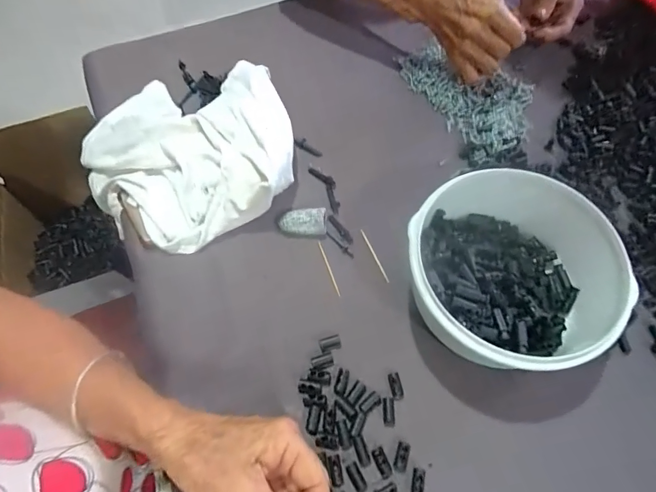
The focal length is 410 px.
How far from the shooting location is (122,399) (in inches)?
10.80

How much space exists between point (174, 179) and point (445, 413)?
0.335m

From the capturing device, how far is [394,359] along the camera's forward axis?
342mm

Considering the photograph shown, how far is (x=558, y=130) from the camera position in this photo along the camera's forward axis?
1.459ft

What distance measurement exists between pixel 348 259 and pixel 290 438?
17.0 cm

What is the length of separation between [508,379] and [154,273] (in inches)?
13.29

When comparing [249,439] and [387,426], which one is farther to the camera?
[387,426]

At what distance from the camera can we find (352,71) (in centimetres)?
50.7

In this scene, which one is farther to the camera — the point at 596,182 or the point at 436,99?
the point at 436,99

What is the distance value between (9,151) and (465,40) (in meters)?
0.831

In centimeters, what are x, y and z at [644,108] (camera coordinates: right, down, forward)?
(34.2, -14.9, 42.3)

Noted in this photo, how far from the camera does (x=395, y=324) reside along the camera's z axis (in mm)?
357

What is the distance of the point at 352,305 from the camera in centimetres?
36.9

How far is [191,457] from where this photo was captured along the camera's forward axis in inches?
10.00

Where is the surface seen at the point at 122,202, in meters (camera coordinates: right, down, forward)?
(-0.208, -0.045, 0.419)

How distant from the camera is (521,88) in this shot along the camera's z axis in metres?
0.478

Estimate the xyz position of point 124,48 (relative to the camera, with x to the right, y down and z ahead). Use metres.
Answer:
(-0.264, -0.258, 0.532)

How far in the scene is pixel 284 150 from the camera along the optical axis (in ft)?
1.313

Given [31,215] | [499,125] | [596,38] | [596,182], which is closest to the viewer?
[596,182]

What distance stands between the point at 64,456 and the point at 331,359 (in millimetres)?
188

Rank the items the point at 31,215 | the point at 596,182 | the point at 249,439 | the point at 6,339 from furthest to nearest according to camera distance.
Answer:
the point at 31,215
the point at 596,182
the point at 6,339
the point at 249,439

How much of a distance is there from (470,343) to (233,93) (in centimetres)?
34.2

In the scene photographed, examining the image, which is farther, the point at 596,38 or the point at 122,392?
the point at 596,38
